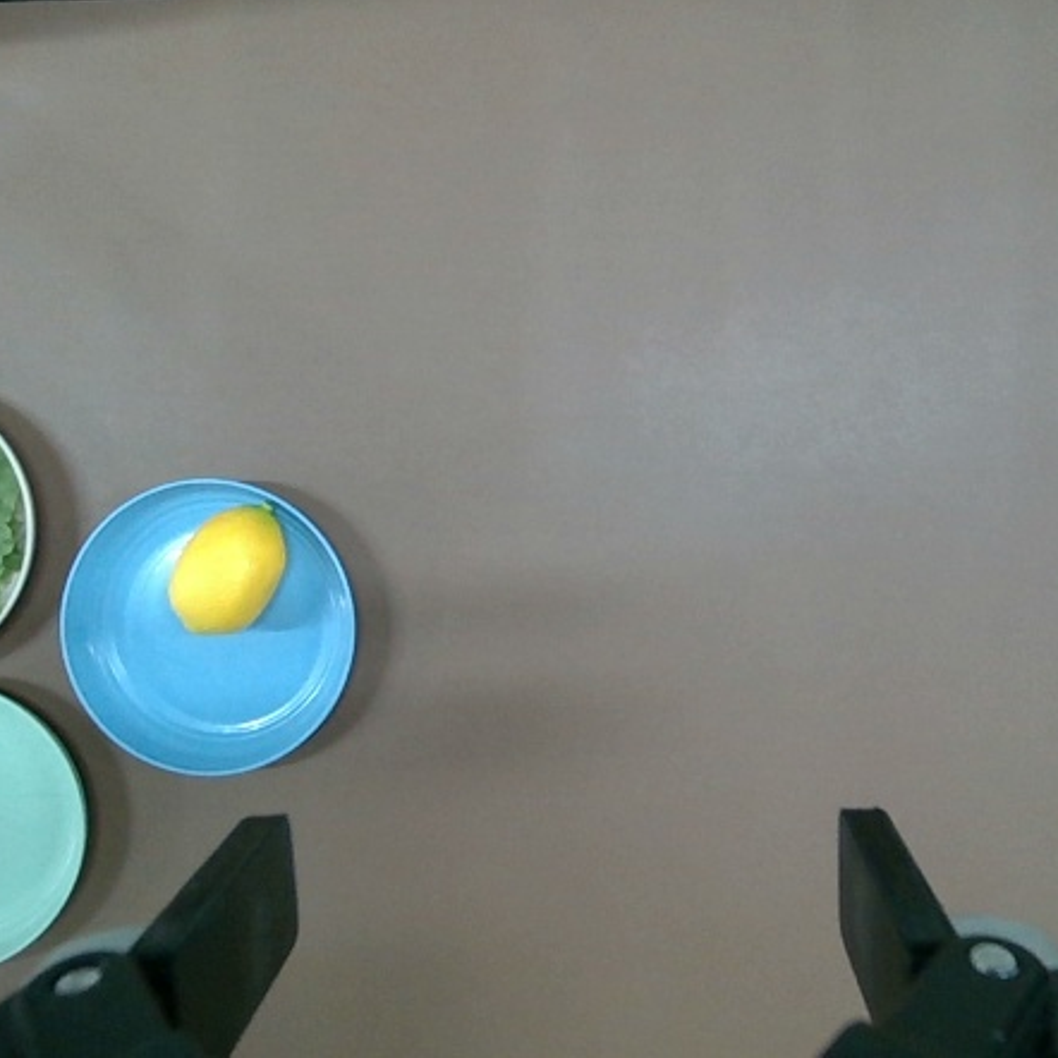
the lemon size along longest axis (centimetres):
9.0
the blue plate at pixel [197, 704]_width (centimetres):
19.4
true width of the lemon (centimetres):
6.1
